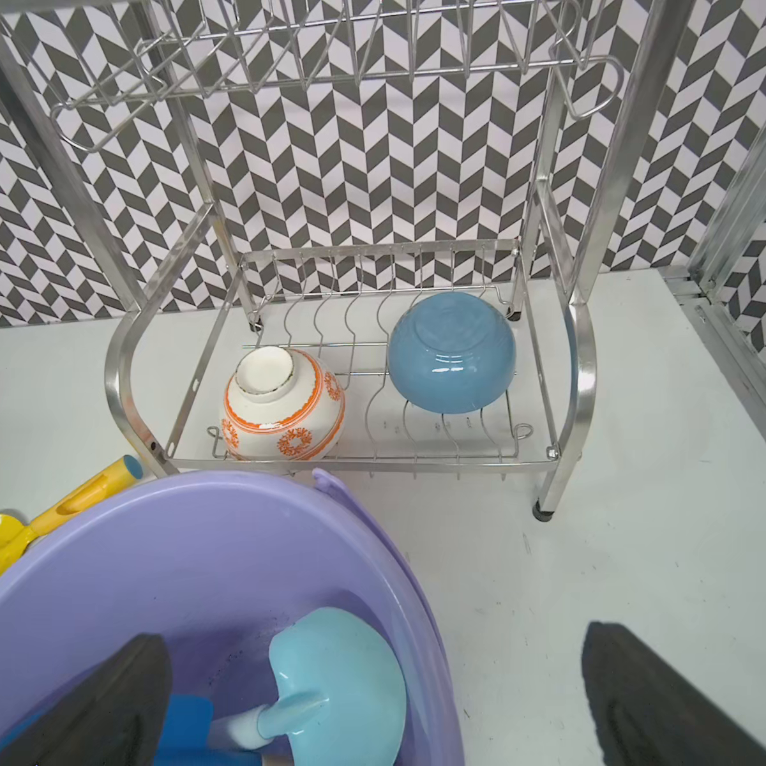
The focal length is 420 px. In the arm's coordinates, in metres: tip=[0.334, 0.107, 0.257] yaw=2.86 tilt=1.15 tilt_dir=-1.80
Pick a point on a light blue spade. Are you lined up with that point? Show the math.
Light blue spade: at (340, 708)
Where the gripper would land if it went straight down: (388, 711)
Error right in the picture ≈ -0.022 m
Error up in the picture ≈ 0.001 m
Picture right, in the arm's axes = (cos(yaw), sin(yaw)) = (cos(2.86), sin(2.86)) = (-0.961, 0.278)
Picture up, in the arm's axes = (-sin(yaw), cos(yaw)) = (-0.278, -0.961)
Move = error right * picture right + error up * picture up = -0.022 * (-0.961, 0.278) + 0.001 * (-0.278, -0.961) = (0.021, -0.007) m
New position = tip + move = (0.334, 0.107) + (0.021, -0.007) = (0.355, 0.100) m
Length of the move = sqrt(0.021^2 + (-0.007)^2) = 0.022 m
Lined up (within 0.02 m)? 0.022 >= 0.02, so no
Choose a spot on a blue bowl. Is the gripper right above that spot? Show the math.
Blue bowl: at (451, 341)
Where the gripper would land if it went straight down: (388, 711)
Error right in the picture ≈ 0.063 m
Error up in the picture ≈ 0.233 m
Picture right, in the arm's axes = (cos(yaw), sin(yaw)) = (cos(2.86), sin(2.86)) = (-0.961, 0.278)
Picture up, in the arm's axes = (-sin(yaw), cos(yaw)) = (-0.278, -0.961)
Move = error right * picture right + error up * picture up = 0.063 * (-0.961, 0.278) + 0.233 * (-0.278, -0.961) = (-0.125, -0.206) m
New position = tip + move = (0.334, 0.107) + (-0.125, -0.206) = (0.209, -0.099) m
Length of the move = sqrt((-0.125)^2 + (-0.206)^2) = 0.241 m
Lined up (within 0.02 m)? 0.241 >= 0.02, so no
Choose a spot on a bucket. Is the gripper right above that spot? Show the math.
Bucket: at (209, 556)
Where the gripper would land if it went straight down: (388, 711)
Error right in the picture ≈ -0.092 m
Error up in the picture ≈ 0.063 m
Picture right, in the arm's axes = (cos(yaw), sin(yaw)) = (cos(2.86), sin(2.86)) = (-0.961, 0.278)
Picture up, in the arm's axes = (-sin(yaw), cos(yaw)) = (-0.278, -0.961)
Move = error right * picture right + error up * picture up = -0.092 * (-0.961, 0.278) + 0.063 * (-0.278, -0.961) = (0.071, -0.086) m
New position = tip + move = (0.334, 0.107) + (0.071, -0.086) = (0.405, 0.021) m
Length of the move = sqrt(0.071^2 + (-0.086)^2) = 0.112 m
Lined up (within 0.02 m)? 0.112 >= 0.02, so no
